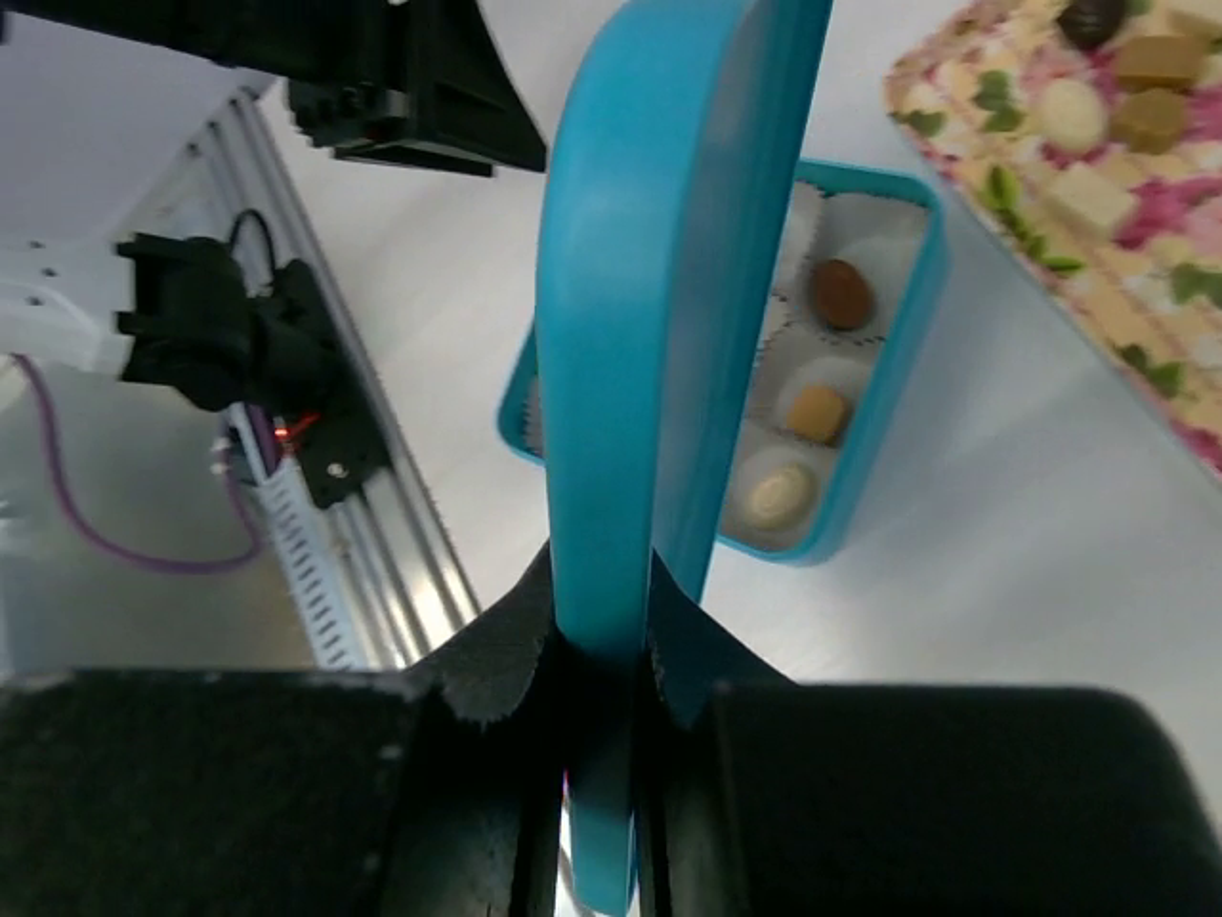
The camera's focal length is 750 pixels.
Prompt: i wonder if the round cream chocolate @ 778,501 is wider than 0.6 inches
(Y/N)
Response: Y

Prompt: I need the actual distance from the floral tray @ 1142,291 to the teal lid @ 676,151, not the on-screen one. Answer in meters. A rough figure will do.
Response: 0.35 meters

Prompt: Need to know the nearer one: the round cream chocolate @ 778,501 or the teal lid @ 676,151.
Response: the teal lid

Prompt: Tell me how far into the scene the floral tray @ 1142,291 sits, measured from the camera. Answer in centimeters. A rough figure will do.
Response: 32 centimeters

